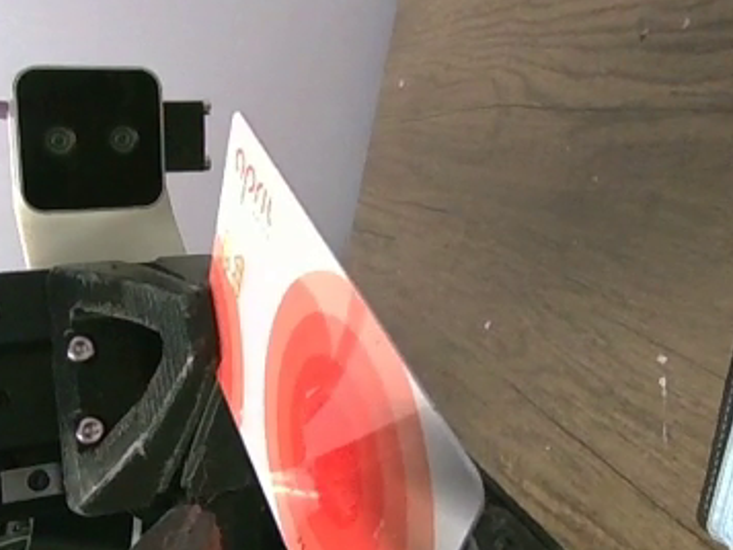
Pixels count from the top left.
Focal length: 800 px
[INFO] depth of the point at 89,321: 0.206 m
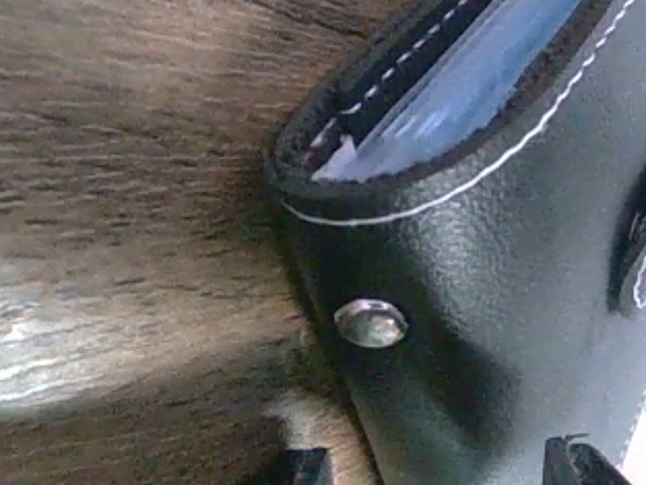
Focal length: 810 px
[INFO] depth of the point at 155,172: 0.067 m
